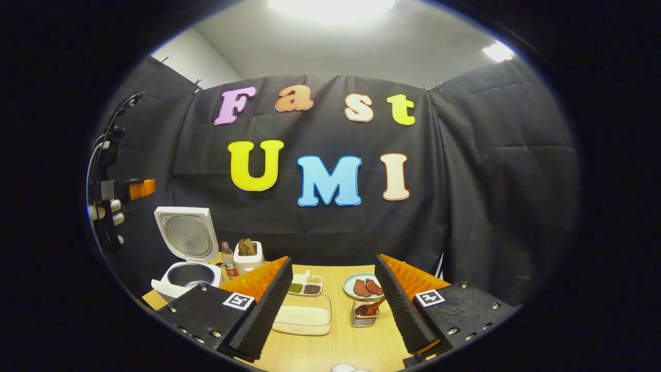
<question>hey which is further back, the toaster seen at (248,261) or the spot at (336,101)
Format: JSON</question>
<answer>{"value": "spot at (336,101)"}</answer>
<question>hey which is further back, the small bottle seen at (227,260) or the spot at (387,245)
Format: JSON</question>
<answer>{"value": "spot at (387,245)"}</answer>
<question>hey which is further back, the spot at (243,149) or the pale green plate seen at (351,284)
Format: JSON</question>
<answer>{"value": "spot at (243,149)"}</answer>
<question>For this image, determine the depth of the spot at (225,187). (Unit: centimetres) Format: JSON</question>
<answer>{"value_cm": 79.2}</answer>
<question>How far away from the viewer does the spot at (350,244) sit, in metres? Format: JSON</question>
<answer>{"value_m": 0.875}</answer>
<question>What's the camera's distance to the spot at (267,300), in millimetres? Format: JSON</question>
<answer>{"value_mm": 69}</answer>
